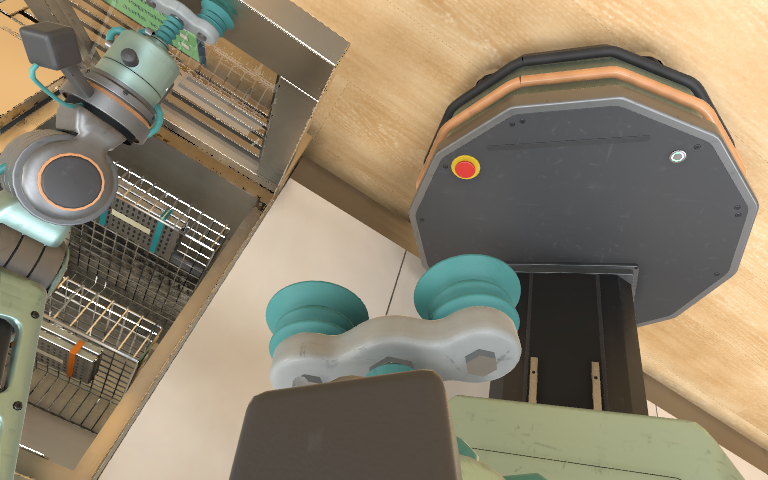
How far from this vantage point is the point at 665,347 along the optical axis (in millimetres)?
1363

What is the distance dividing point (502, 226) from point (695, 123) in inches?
12.89

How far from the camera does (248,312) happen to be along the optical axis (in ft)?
2.75

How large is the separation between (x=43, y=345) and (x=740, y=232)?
120.7cm

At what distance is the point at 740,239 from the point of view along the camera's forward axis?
771mm

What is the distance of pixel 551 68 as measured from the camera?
0.80 metres

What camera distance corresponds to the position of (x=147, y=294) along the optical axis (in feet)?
4.36

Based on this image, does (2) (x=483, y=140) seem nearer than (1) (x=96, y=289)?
Yes

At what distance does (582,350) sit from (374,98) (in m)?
0.65

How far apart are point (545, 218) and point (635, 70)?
269 millimetres

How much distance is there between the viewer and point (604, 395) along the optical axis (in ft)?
2.32

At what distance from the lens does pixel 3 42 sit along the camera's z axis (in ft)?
2.78

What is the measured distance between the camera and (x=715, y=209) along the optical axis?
0.74 metres

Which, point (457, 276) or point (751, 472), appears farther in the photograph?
point (751, 472)

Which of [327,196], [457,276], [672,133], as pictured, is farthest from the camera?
[327,196]

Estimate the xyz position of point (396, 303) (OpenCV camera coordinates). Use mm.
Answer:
(26, 133, 1018)

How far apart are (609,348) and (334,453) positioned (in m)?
0.80

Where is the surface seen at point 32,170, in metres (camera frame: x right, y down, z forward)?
(-0.249, -0.049, 0.345)

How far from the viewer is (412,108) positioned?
1043 millimetres

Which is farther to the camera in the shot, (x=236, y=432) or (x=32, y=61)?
(x=236, y=432)

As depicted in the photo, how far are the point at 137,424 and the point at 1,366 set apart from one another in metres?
0.40

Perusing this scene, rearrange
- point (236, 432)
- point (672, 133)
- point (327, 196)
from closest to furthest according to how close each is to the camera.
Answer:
point (672, 133)
point (236, 432)
point (327, 196)

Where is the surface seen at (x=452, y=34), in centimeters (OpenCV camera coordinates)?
(12.9, -38.7, 91.4)
